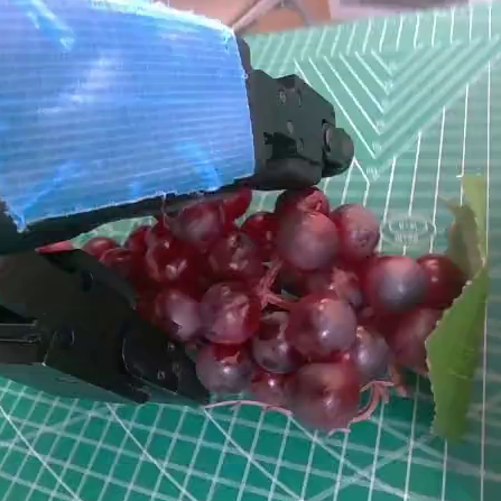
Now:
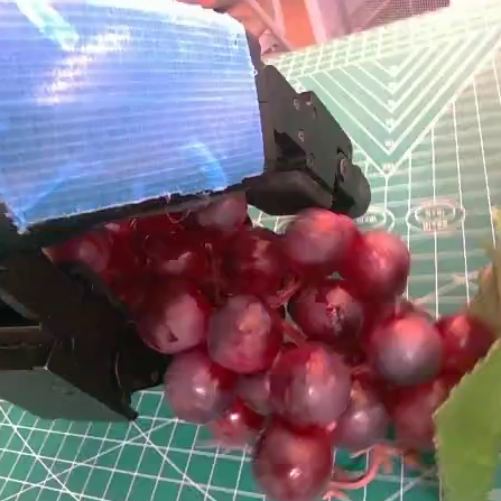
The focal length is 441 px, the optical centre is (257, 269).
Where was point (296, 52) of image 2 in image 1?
[300, 29]
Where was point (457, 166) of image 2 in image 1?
[436, 181]
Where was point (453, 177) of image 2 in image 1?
[430, 192]
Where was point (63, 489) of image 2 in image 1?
[30, 450]
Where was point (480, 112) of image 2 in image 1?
[467, 127]
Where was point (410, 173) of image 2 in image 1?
[391, 182]
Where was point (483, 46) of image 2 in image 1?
[482, 55]
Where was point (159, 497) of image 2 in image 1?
[120, 468]
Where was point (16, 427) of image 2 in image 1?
out of view
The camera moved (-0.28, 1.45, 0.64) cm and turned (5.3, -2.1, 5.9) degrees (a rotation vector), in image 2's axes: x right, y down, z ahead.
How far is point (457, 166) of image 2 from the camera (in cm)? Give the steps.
Match in image 1: (436, 181)
Lens distortion: small
Without the rotation = (436, 181) rotated by (-5.3, 2.1, -5.9) degrees = (444, 203)
Disparity in y = 203 - 166 = 37 px
Pixels from centre = 203 - 269 = -66 px
Depth = (focal length * move down - pixels from centre * move ahead) / disparity = (441 * 1.45 - (-66) * 0.64) / 37 = (639.45 - (-42.24)) / 37 = 681.69 / 37 = 18.4 cm
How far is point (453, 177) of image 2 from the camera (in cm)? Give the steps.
Match in image 1: (430, 192)
Lens distortion: small
Without the rotation = (430, 192) rotated by (-5.3, 2.1, -5.9) degrees = (440, 214)
Disparity in y = 214 - 177 = 37 px
Pixels from centre = 214 - 269 = -55 px
Depth = (focal length * move down - pixels from centre * move ahead) / disparity = (441 * 1.45 - (-55) * 0.64) / 37 = (639.45 - (-35.2)) / 37 = 674.65 / 37 = 18.2 cm
